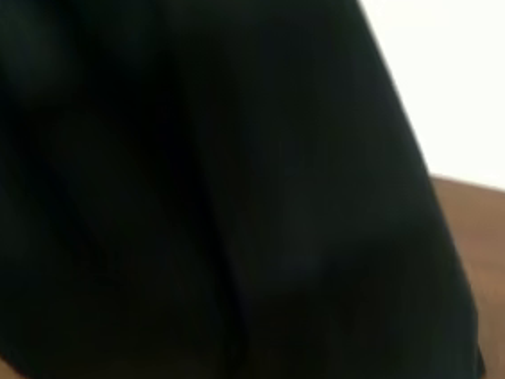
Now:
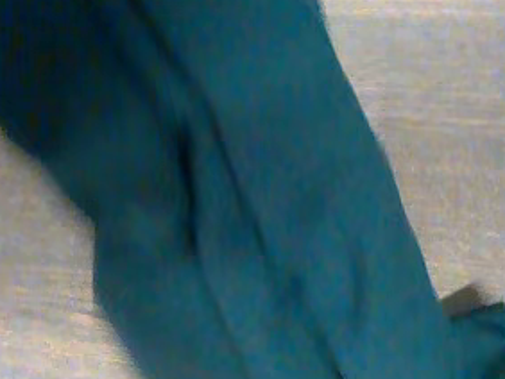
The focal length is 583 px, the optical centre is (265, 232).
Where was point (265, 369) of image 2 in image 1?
out of view
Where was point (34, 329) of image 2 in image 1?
out of view
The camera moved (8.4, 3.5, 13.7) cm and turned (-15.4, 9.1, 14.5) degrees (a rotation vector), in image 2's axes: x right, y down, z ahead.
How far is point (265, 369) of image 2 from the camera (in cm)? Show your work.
Same point in image 1: out of view, so can't triangulate
Estimated depth ≈ 36.5 cm
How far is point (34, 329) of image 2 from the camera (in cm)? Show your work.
Same point in image 1: out of view, so can't triangulate
Estimated depth ≈ 41.3 cm
